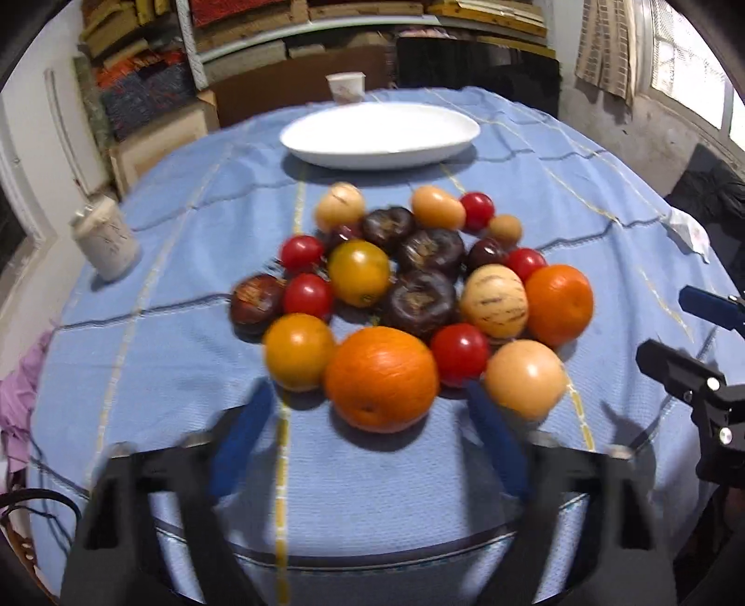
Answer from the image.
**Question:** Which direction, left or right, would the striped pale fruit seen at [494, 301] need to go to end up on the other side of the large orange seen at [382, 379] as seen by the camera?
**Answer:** left

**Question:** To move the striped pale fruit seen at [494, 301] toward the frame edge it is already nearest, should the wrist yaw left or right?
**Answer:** left

